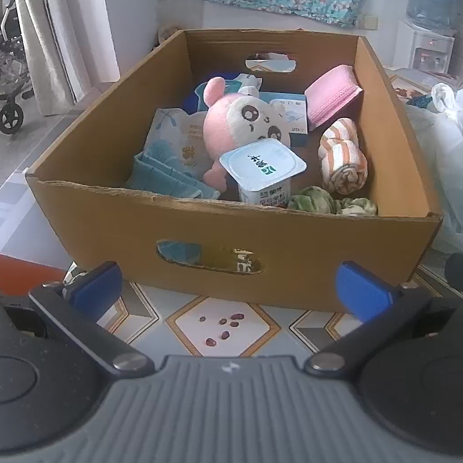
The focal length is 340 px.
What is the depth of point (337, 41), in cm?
46.1
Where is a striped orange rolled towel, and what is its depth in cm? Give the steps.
Pixel: (342, 159)
Opposite edges: (319, 161), (363, 153)
Apparent size = √((363 - 319)² + (161 - 153)²) = 45 px
Actual size ≈ 4.6 cm
Distance from the camera = focal length × actual size / apparent size = 340 × 4.6 / 45 = 34.8 cm
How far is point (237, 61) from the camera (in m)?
0.506
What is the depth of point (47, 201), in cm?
23.0
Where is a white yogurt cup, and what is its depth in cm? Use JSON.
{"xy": [262, 167], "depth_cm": 29.5}
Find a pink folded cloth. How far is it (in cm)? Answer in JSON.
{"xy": [333, 96], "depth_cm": 42.1}
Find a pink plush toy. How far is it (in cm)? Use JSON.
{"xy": [239, 123], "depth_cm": 32.4}
